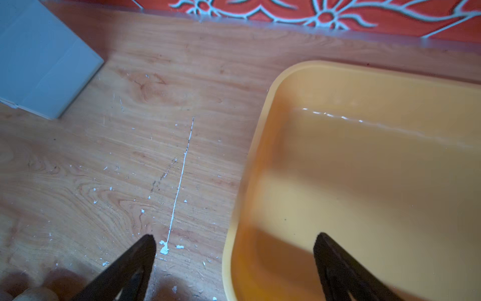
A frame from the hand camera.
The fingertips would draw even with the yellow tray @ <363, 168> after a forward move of 0.120 m.
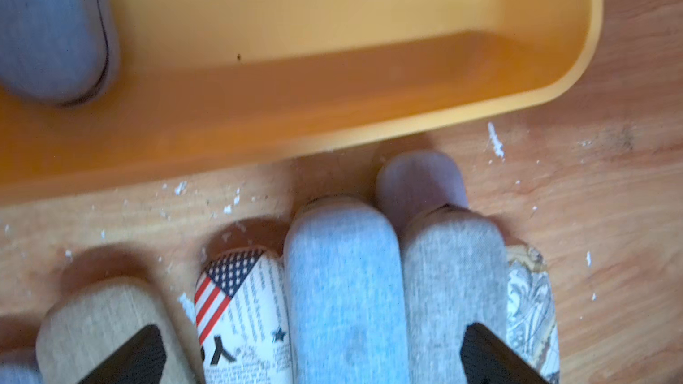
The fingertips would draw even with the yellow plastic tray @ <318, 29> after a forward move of 0.161 m.
